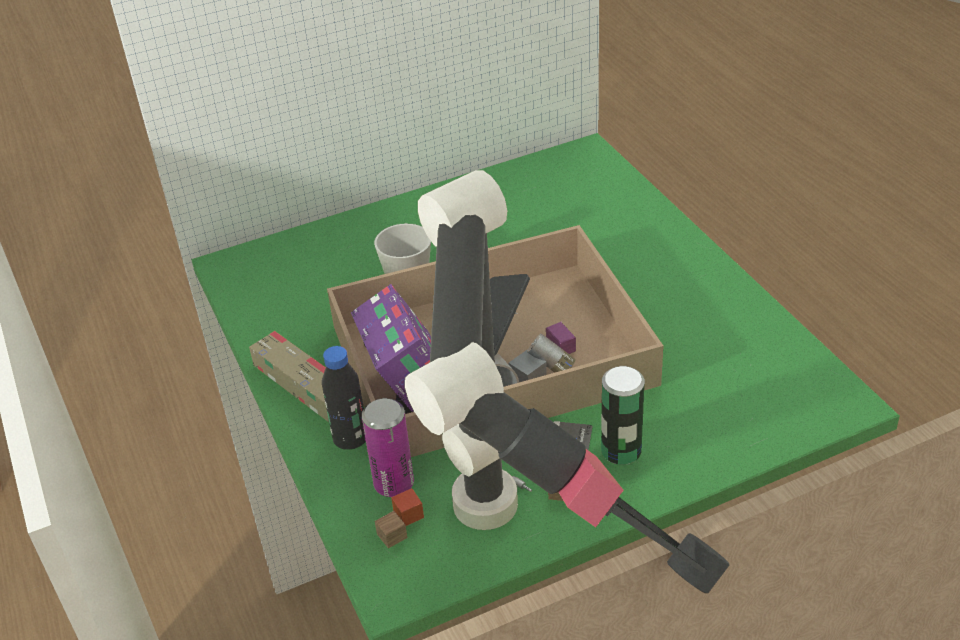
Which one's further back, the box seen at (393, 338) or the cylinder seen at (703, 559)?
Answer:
the box
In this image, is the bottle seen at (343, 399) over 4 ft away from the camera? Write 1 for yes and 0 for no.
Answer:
1
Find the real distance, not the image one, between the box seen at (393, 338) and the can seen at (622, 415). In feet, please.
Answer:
1 ft
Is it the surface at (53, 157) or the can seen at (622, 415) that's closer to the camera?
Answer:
the can seen at (622, 415)
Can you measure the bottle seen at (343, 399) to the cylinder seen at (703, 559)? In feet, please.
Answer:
2 ft
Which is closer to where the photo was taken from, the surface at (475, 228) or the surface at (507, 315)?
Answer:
the surface at (475, 228)
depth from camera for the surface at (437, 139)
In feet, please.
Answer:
7 ft
